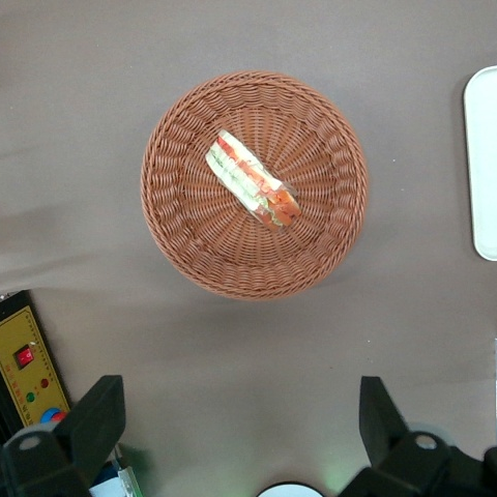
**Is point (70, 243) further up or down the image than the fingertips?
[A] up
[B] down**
A

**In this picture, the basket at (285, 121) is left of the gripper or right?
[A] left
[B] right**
B

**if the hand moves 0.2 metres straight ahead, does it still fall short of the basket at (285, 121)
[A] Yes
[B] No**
A

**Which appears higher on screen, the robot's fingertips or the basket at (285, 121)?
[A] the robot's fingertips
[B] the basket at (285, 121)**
B

